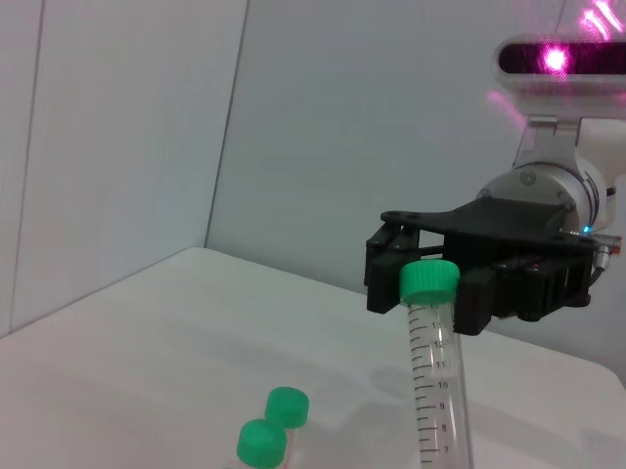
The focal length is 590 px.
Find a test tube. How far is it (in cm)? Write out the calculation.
Location: (261, 445)
Opposite edges: (238, 444), (286, 444)
Apparent span = 286 - 238 = 48 px
Physical span: about 2.0 cm
Depth = focal length * physical span / apparent span = 590 * 2.0 / 48 = 24.6 cm
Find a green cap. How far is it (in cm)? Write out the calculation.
Location: (288, 403)
Opposite edges: (267, 404), (308, 411)
Apparent span = sqrt((308 - 267)^2 + (411 - 404)^2) = 42 px
Physical span: about 2.0 cm
Depth = focal length * physical span / apparent span = 590 * 2.0 / 42 = 28.1 cm
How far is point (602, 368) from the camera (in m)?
0.762
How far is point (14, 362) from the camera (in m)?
0.473
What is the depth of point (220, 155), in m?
0.834
